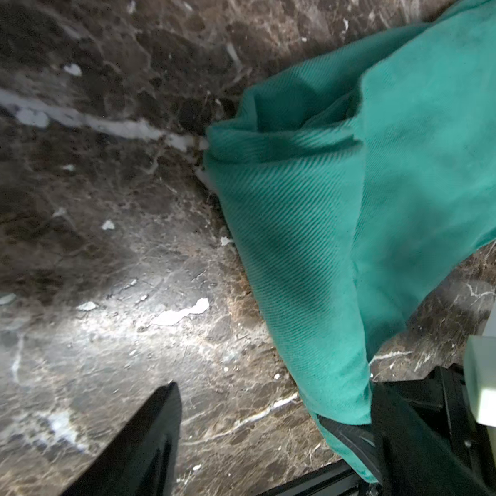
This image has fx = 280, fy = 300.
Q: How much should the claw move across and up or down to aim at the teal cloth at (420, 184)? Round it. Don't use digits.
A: eleven centimetres to the right and three centimetres up
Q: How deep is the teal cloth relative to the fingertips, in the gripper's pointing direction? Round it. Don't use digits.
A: fifteen centimetres
